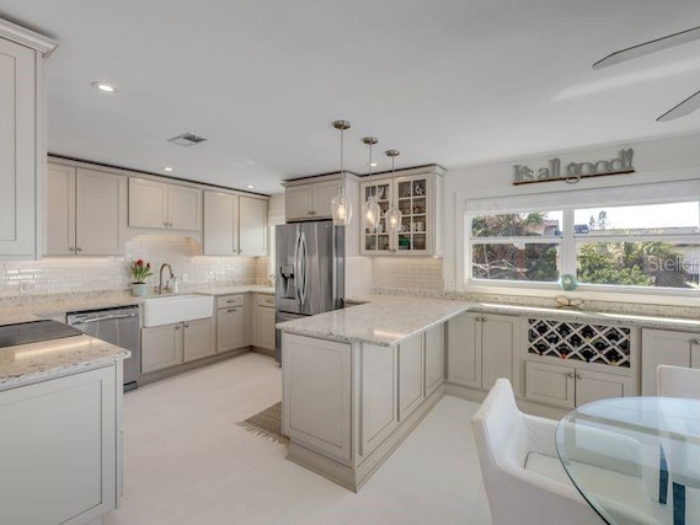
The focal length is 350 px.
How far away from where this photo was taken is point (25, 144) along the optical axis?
1668 mm

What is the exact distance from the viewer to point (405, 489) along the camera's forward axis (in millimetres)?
2134

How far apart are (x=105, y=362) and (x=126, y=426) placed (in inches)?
64.8

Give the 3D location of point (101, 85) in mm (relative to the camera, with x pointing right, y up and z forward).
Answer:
(-1454, 1036, 2015)

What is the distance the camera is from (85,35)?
157 cm

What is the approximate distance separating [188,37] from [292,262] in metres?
2.92

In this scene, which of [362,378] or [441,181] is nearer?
[362,378]

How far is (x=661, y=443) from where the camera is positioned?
1.43 meters

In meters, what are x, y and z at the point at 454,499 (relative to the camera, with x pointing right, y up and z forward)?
(0.62, -1.40, 2.05)

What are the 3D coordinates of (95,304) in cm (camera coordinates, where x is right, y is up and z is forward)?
(-252, -42, 341)

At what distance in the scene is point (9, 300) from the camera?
330 centimetres

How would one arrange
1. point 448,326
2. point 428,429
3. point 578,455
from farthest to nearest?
point 448,326, point 428,429, point 578,455

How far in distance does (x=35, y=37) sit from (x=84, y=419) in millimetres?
1773

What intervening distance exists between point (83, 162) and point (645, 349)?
5.43m

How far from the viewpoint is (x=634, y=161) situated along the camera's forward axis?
3.09m

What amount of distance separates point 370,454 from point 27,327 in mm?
2403

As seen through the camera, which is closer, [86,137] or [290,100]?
[290,100]

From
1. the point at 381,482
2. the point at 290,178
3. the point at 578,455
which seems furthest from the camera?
the point at 290,178

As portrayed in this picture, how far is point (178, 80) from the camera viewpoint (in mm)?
1971

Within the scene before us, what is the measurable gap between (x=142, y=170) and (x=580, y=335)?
482cm

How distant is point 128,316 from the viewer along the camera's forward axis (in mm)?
3610

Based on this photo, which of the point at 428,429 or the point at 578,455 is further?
the point at 428,429

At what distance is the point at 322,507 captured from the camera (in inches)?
77.9
